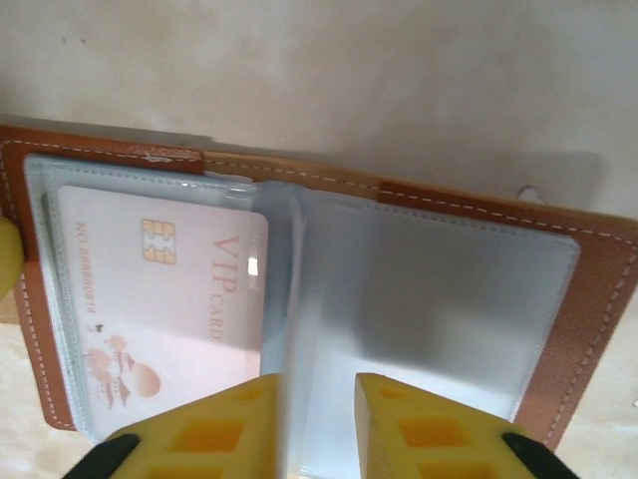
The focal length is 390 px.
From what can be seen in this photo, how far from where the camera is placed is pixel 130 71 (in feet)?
0.299

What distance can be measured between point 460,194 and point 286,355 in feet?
0.197

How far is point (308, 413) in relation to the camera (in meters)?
0.111

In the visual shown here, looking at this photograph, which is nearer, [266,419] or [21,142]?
[266,419]

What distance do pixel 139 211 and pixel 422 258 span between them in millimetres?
68

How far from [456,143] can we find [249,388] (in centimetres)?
7.2

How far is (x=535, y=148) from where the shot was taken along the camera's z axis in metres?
0.092

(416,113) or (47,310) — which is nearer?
(416,113)

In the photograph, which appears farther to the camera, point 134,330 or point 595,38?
point 134,330

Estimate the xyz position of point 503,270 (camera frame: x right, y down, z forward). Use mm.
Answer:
(43, 6, 91)

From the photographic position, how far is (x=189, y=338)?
0.345ft

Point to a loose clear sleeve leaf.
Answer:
(284, 279)

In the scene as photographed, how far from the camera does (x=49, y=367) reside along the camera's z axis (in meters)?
0.125

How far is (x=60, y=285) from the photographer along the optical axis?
4.13 inches

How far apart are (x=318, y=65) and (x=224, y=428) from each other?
77 millimetres

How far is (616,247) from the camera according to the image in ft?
0.286

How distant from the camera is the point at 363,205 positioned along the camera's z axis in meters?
0.090

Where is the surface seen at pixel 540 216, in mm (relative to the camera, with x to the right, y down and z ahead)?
(49, -6, 86)
